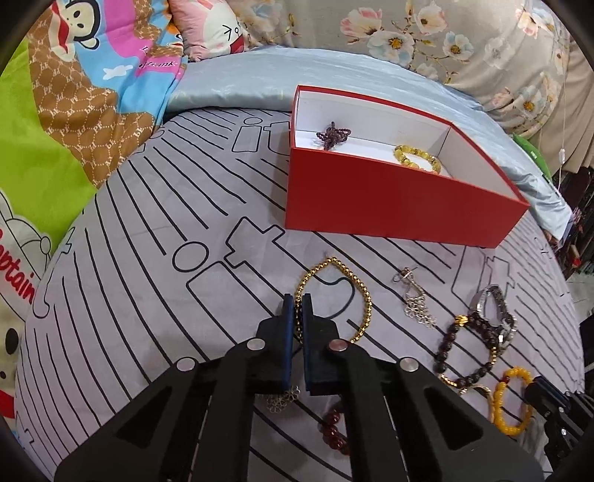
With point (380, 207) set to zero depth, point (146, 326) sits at -37 millimeters.
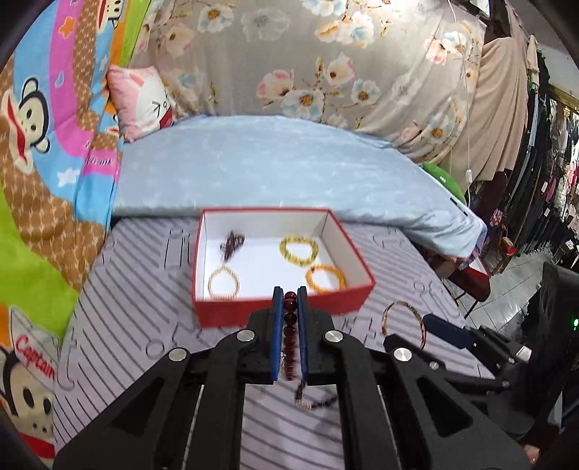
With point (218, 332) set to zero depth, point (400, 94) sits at 685 millimeters.
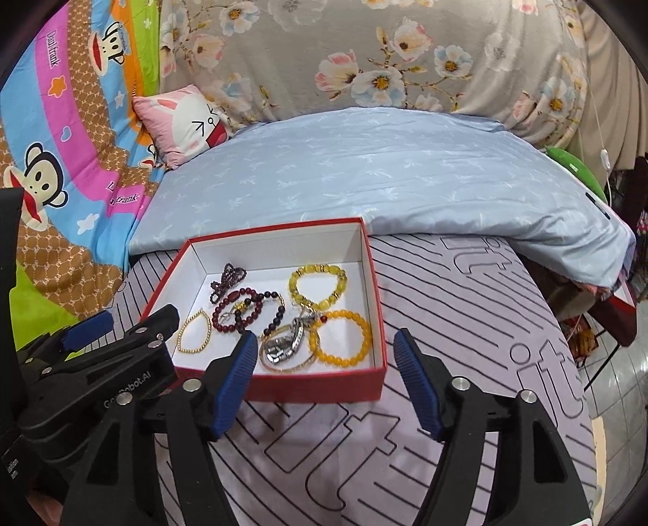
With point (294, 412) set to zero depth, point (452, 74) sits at 483 millimeters.
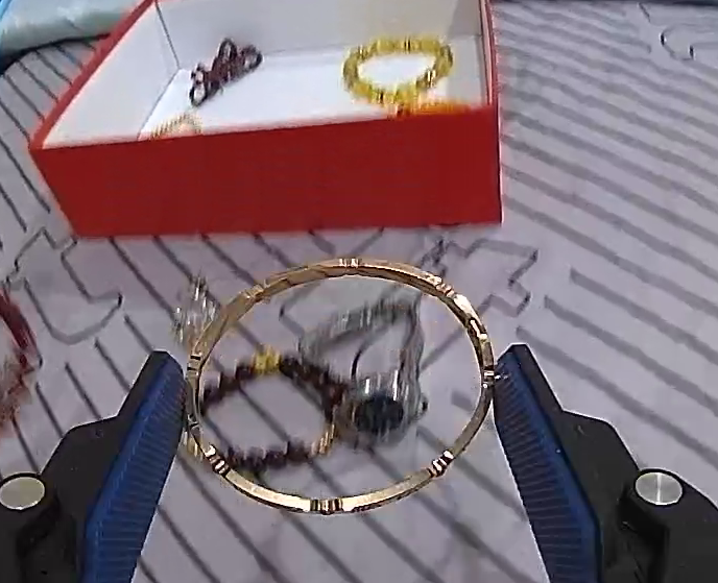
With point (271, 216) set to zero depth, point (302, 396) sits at -48 millimeters.
